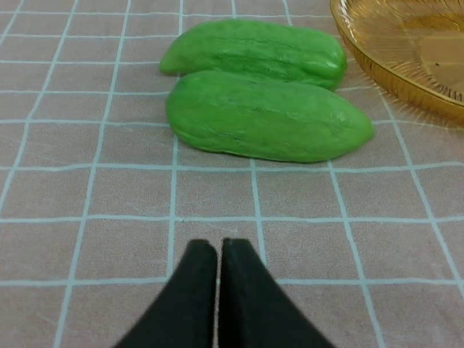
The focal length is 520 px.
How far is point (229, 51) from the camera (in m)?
0.348
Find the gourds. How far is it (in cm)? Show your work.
Pixel: (254, 52)
Endpoints: (171, 44), (346, 60)
Apparent size = √((346 - 171)² + (60 - 44)²) = 176 px
Physical size ≈ 12.1 cm
Distance = focal length × physical size / apparent size = 520 × 12.1 / 176 = 35.8 cm
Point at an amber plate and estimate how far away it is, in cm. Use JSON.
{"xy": [459, 44], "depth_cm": 42.3}
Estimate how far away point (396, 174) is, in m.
0.309
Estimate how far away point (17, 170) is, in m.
0.306
